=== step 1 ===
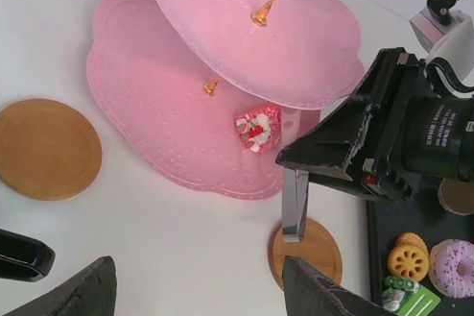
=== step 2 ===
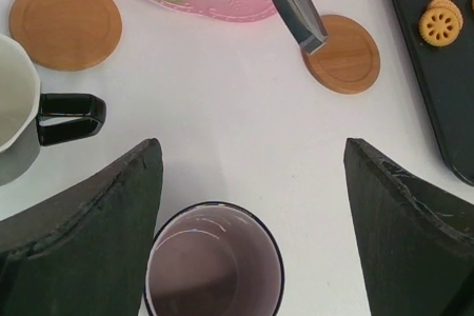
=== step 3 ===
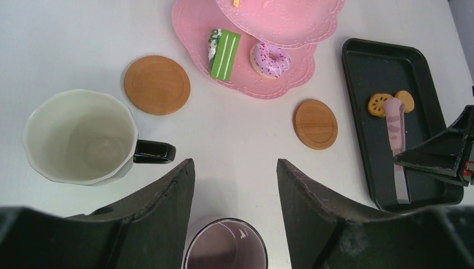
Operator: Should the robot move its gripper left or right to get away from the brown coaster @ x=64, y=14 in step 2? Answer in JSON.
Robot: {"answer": "right"}
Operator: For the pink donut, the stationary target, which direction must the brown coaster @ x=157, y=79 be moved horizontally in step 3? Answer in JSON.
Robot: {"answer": "right"}
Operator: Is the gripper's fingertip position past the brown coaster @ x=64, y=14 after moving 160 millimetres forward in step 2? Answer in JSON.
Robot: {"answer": false}
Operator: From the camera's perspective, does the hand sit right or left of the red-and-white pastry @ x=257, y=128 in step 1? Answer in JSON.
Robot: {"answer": "left"}
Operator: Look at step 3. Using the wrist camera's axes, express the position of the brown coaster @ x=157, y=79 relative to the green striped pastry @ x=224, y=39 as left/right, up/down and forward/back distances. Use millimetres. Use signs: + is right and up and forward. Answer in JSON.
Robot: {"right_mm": -96, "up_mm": -59, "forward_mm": -4}
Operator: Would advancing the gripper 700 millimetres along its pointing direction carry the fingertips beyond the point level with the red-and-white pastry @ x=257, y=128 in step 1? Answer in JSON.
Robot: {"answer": true}
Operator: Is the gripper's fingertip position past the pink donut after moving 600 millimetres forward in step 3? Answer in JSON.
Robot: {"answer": true}
